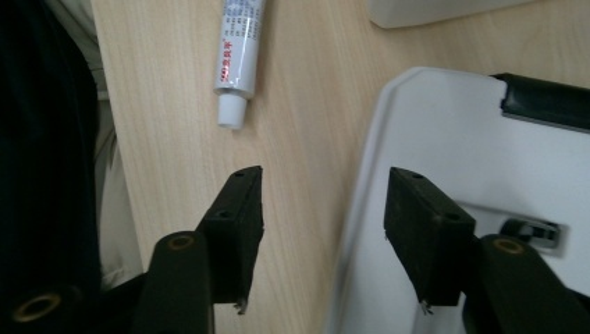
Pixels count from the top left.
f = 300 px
Operator: In this gripper camera view, is the white lid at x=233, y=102 too wide to fit between fingers that open to 25 millimetres?
1) Yes
2) No
Robot: 2
Operator: In image coordinates, must the white lid move up or down to reach the tube?
1) down
2) up
Robot: 2
